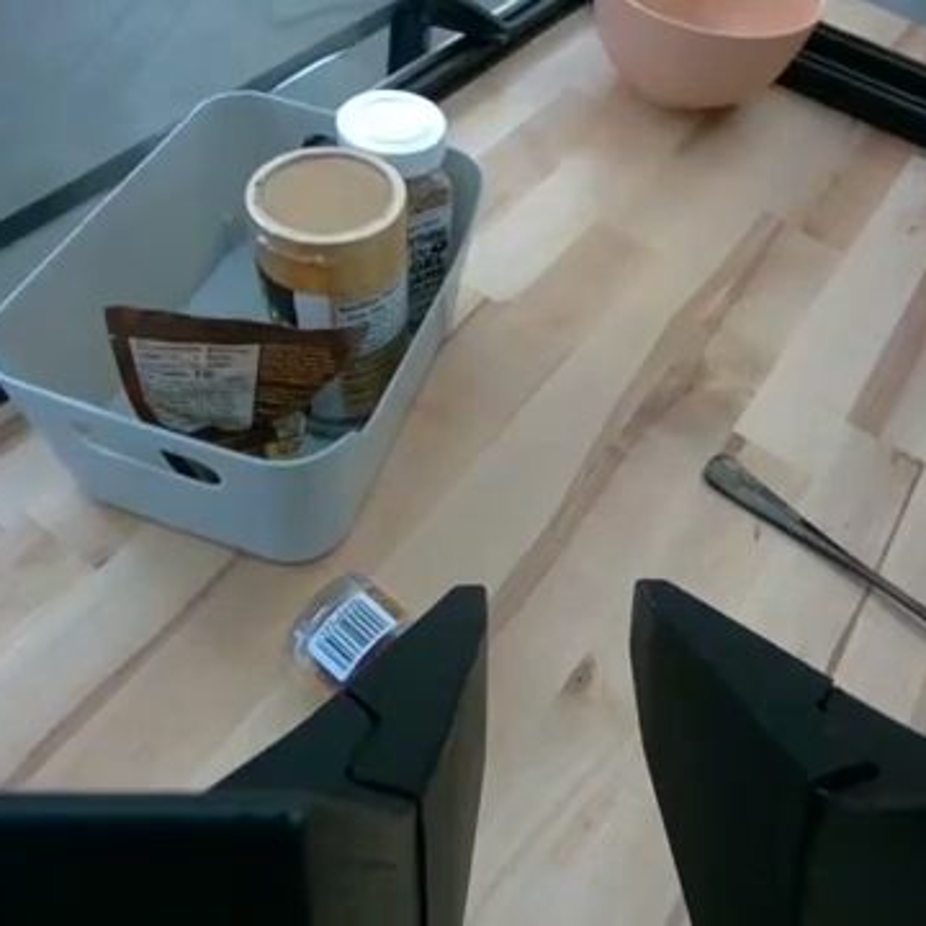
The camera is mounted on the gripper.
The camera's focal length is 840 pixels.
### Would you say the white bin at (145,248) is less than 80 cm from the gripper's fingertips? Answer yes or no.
yes

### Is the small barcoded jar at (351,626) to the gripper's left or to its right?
left

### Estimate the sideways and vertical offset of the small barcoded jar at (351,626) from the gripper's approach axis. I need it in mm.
left 57 mm, then down 91 mm

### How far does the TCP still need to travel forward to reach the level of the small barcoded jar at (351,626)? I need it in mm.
152 mm

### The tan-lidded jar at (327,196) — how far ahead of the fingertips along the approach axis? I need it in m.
0.220 m

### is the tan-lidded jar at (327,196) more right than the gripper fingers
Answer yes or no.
no

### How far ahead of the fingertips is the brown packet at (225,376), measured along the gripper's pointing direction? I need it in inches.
7.1 in

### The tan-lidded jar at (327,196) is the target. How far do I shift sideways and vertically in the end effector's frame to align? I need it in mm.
left 68 mm, then up 46 mm

